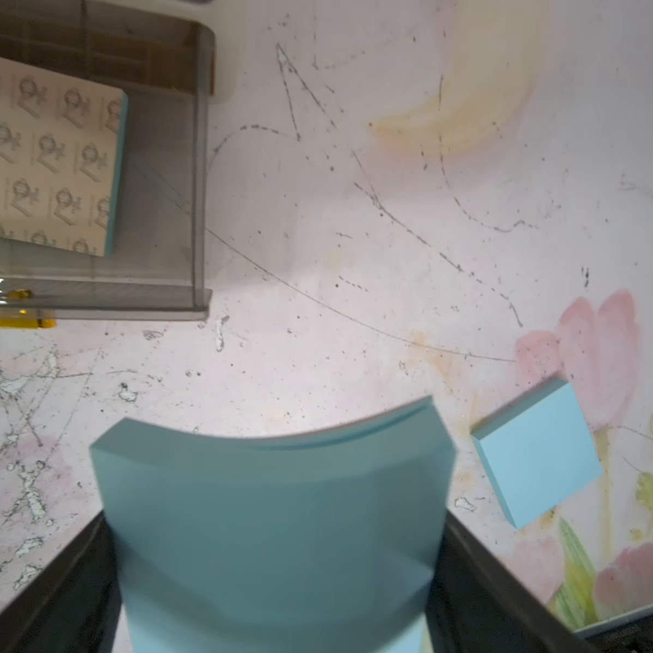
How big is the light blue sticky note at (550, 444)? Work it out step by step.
Physical span ≈ 8.0 cm
Opposite edges: (491, 481), (585, 423)
Span in the image = √((585 - 491)² + (481 - 423)²) = 110 px
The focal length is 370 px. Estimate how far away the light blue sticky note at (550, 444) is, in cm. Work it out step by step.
Distance from the camera = focal length · physical span / span in the image = 370 · 8.0 / 110 = 26.9 cm
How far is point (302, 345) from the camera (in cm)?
23.7
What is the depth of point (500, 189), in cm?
24.2
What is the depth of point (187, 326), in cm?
22.5
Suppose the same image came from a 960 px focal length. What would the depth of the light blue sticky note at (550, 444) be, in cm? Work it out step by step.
Distance from the camera = focal length · physical span / span in the image = 960 · 8.0 / 110 = 69.8 cm
